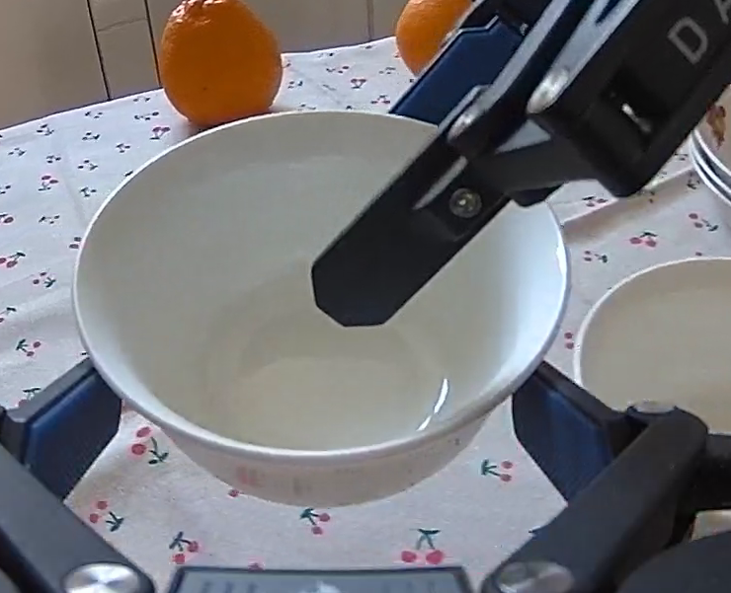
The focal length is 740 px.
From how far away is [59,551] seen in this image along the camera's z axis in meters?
0.066

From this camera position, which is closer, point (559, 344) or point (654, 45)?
point (654, 45)

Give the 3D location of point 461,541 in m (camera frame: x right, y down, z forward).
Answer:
(0.033, 0.085, 0.243)

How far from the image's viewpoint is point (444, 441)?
0.402 ft

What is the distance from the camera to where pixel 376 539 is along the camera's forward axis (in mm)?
245

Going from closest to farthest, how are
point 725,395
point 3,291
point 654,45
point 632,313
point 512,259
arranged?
point 654,45
point 512,259
point 632,313
point 725,395
point 3,291

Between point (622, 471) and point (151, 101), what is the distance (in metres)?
0.489

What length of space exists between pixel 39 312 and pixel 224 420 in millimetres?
209

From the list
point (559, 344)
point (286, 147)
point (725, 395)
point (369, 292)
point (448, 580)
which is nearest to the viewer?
point (448, 580)

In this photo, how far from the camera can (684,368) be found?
0.825 feet

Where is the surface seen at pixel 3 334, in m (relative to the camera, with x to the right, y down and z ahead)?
(-0.171, 0.022, 0.322)

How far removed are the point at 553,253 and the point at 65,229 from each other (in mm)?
317

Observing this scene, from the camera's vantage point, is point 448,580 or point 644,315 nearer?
point 448,580

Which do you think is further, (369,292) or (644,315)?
(644,315)

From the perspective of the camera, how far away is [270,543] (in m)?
0.243

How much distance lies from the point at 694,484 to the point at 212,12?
16.12 inches

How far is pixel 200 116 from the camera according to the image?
17.98 inches

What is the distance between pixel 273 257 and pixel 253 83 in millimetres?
290

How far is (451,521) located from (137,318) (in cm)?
14.1

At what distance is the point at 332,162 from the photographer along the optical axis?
0.191 metres

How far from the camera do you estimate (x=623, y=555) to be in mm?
69

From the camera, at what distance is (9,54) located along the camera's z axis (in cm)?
95.1

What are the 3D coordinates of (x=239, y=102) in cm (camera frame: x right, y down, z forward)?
(-8.0, -12.3, 45.2)
